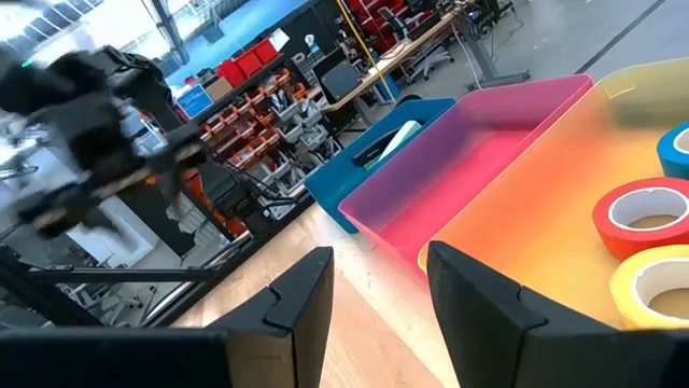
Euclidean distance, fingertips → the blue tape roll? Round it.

It measures 27 cm.

